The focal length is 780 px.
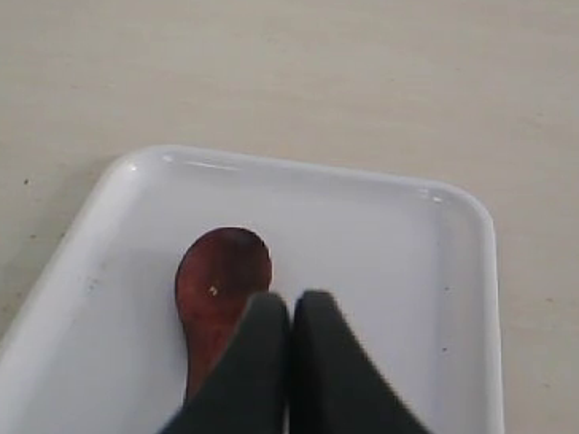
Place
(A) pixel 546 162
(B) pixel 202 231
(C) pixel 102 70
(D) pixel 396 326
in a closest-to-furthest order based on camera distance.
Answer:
1. (D) pixel 396 326
2. (B) pixel 202 231
3. (A) pixel 546 162
4. (C) pixel 102 70

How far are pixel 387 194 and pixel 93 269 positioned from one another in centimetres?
15.4

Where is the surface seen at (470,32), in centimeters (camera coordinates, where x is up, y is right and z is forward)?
(13.2, 12.9, 54.9)

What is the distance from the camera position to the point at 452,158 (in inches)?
17.31

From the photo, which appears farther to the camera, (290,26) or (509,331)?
(290,26)

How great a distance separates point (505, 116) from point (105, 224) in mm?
245

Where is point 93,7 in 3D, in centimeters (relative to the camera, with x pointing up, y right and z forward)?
(15.2, -14.2, 55.8)

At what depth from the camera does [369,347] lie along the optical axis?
339 millimetres

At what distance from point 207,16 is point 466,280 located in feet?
0.950

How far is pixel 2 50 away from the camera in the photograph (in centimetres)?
51.2

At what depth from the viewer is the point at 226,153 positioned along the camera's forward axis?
0.427 m

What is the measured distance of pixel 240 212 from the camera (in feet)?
1.312

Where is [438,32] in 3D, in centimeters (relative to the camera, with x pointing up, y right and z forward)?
(13.1, 10.6, 54.8)

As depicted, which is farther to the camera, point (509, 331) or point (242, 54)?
point (242, 54)

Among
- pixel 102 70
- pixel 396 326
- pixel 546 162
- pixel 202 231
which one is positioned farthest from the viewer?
pixel 102 70

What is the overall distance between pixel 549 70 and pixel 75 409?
36.5 cm

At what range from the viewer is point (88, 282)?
1.186ft

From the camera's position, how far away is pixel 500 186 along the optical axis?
16.63 inches

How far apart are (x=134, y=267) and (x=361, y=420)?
29.7cm

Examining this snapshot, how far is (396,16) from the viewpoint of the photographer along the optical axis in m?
0.562

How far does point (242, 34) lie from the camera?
21.14 inches

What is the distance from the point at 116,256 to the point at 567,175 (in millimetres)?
244
